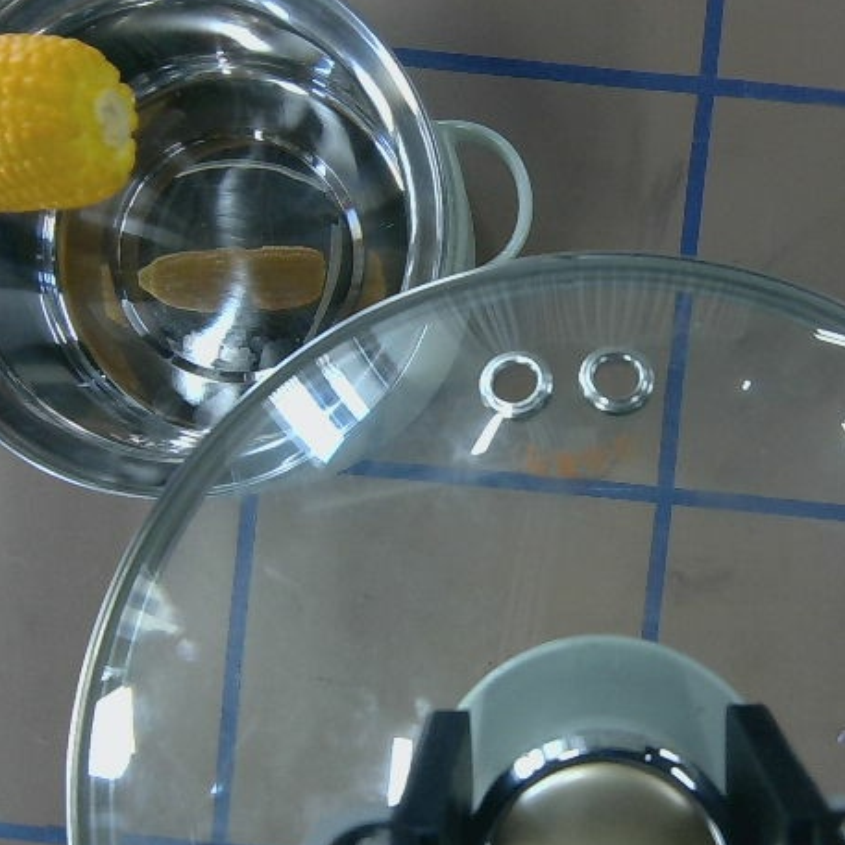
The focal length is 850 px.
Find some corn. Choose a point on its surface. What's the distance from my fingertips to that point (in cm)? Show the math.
Where the fingertips would meet: at (596, 753), depth ≈ 16.0 cm
Corn: at (36, 115), depth ≈ 26.2 cm
Forward = object depth - fingertip depth = 26.2 - 16.0 = 10.2 cm
Right of the fingertips ≈ -16.6 cm
Down from the fingertips ≈ -15.8 cm
Straight-line distance = √(forward² + right² + down²) = √(10.2² + (-16.6)² + (-15.8)²) = 25.1 cm
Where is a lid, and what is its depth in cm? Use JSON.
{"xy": [694, 457], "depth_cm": 48.8}
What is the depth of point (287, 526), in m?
0.414
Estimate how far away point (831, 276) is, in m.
0.497
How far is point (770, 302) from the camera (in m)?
0.202
